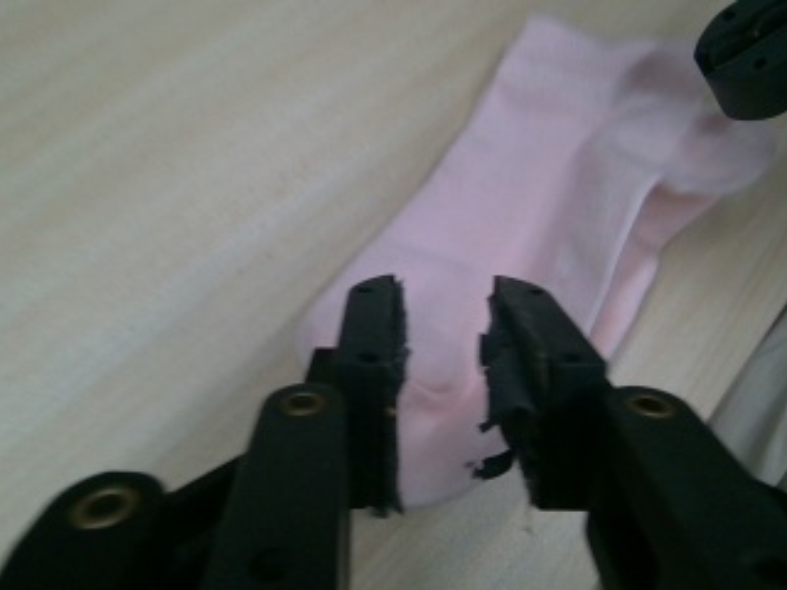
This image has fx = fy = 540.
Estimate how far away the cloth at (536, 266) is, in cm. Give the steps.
Actual span ≈ 8.1 cm
Edges: (430, 179), (620, 335)
Span in the image = √((620 - 430)² + (335 - 179)²) = 246 px
Distance = focal length · actual span / span in the image = 540 · 8.1 / 246 = 17.8 cm
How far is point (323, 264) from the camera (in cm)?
16.6
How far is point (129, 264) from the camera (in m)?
0.158
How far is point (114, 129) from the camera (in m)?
0.172
